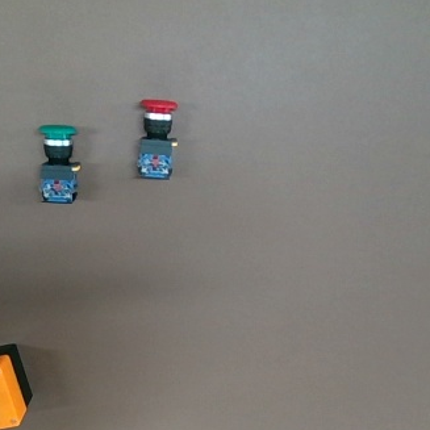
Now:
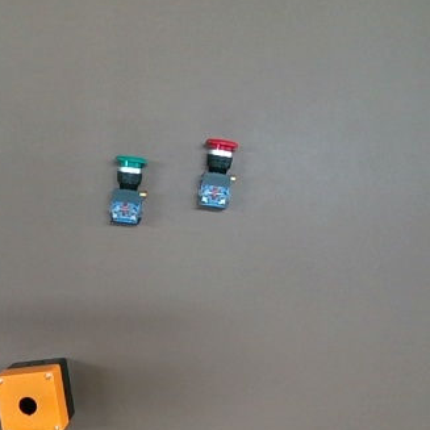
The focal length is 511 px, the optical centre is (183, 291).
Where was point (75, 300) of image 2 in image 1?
[17, 285]
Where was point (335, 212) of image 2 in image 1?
[290, 171]
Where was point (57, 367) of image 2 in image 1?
[6, 359]
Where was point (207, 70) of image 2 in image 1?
[135, 13]
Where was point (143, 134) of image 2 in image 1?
[69, 96]
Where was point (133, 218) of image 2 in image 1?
[67, 197]
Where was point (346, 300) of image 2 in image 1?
[304, 263]
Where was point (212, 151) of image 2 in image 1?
[148, 115]
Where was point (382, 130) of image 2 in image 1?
[338, 75]
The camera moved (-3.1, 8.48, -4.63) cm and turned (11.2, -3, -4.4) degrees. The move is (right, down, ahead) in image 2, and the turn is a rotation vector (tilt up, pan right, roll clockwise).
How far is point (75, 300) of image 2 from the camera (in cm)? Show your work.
Same point in image 1: (17, 285)
Lens distortion: small
Without the rotation = (17, 285) rotated by (-11.2, 3, 4.4) degrees = (41, 373)
Disparity in y = 373 - 300 = 73 px
Pixels from centre = 373 - 291 = 82 px
Depth = (focal length × move down - pixels from centre × move ahead) / disparity = (511 × 8.48 - 82 × (-4.63)) / 73 = (4333.28 - (-379.66)) / 73 = 4712.94 / 73 = 64.6 cm
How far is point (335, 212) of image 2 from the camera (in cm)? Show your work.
Same point in image 1: (290, 171)
Lens distortion: small
Without the rotation = (290, 171) rotated by (-11.2, 3, 4.4) degrees = (320, 281)
Disparity in y = 281 - 212 = 69 px
Pixels from centre = 281 - 291 = -10 px
Depth = (focal length × move down - pixels from centre × move ahead) / disparity = (511 × 8.48 - (-10) × (-4.63)) / 69 = (4333.28 - 46.3) / 69 = 4286.98 / 69 = 62.1 cm
